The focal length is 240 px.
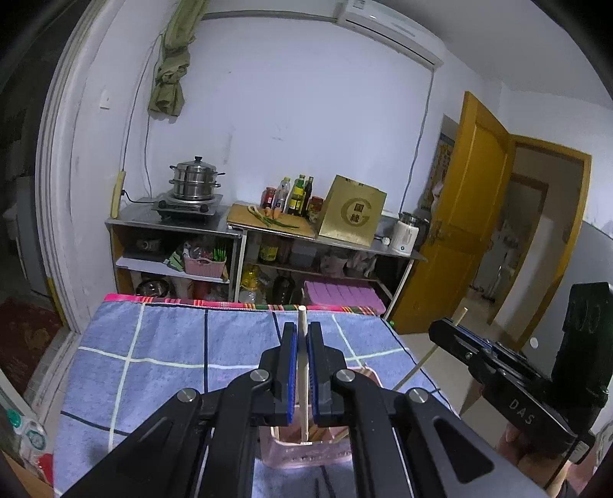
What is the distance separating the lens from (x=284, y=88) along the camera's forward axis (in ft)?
3.804

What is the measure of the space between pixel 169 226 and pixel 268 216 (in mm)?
508

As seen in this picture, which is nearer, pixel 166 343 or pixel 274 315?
pixel 166 343

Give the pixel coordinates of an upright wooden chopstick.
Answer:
(303, 367)

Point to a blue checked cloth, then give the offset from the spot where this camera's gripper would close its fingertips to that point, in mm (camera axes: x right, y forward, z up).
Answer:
(161, 352), offset (-276, 243, -128)

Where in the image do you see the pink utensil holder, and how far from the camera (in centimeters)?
(306,451), 23.1 centimeters

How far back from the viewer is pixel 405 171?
153.8 centimetres

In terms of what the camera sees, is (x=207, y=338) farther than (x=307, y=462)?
Yes

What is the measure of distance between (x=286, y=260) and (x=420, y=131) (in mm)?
1403

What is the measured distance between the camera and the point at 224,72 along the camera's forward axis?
3.370 feet

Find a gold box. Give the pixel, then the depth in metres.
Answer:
(353, 216), 1.154 metres

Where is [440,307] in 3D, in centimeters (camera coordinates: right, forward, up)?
(118.1, 177.2, -34.0)

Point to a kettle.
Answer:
(405,233)

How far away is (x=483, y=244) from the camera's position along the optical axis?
5.174ft

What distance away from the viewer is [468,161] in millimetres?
1175

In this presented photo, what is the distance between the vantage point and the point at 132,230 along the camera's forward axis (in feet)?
3.463

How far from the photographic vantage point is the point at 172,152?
1.196m

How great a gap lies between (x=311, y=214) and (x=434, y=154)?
3.737 feet

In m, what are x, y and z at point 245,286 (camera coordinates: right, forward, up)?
(-0.361, 1.418, -0.115)

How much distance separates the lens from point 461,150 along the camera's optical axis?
1131mm

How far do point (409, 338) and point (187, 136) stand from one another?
221.7 cm

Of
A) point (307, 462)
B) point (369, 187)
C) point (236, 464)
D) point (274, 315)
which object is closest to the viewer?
point (236, 464)

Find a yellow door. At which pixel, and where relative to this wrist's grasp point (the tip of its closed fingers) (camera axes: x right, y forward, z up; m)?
[452,229], offset (1.040, 1.268, 0.304)
